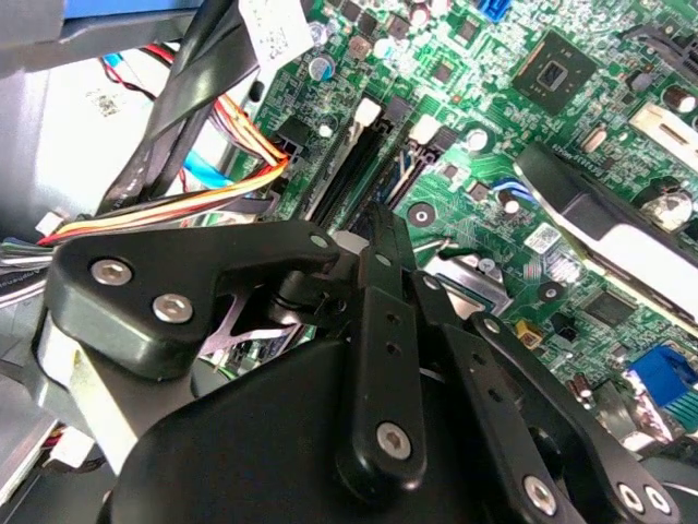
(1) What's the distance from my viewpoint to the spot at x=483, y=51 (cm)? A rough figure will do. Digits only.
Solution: 15
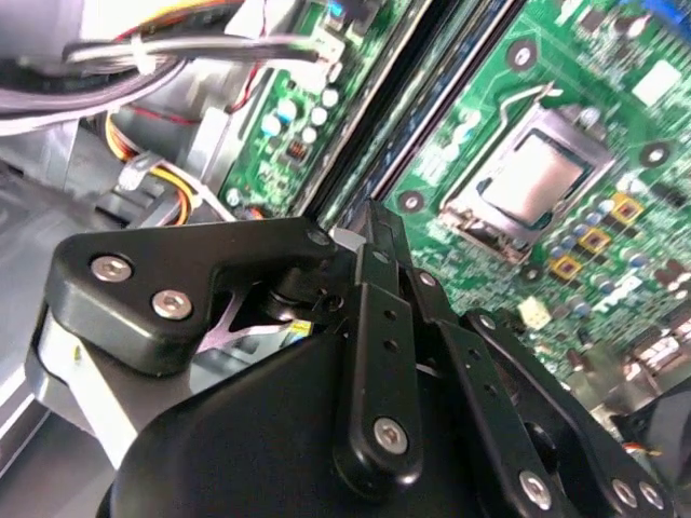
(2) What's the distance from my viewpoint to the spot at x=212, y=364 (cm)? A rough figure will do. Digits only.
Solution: 27
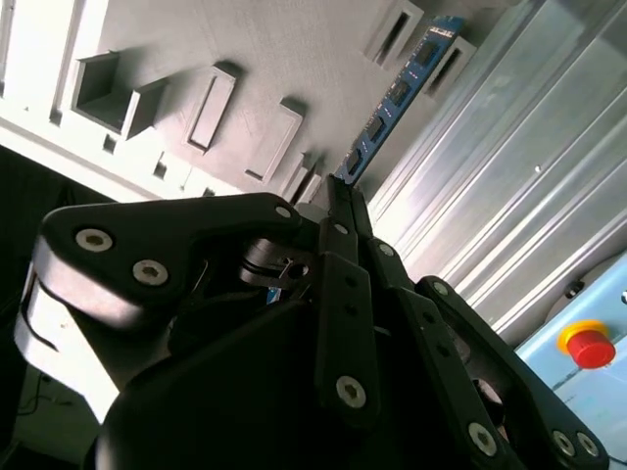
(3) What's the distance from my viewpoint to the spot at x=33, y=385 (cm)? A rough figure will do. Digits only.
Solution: 159
